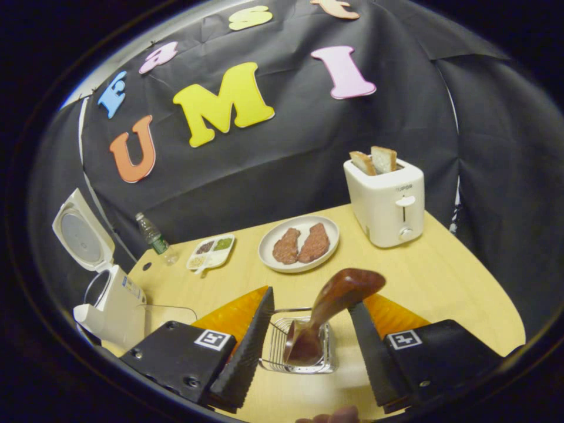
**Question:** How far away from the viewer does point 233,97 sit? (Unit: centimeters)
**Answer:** 56 cm

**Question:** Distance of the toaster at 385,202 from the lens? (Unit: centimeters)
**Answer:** 29 cm

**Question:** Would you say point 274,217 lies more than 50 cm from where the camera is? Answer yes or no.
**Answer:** yes

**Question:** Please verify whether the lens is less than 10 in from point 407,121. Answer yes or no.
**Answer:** no

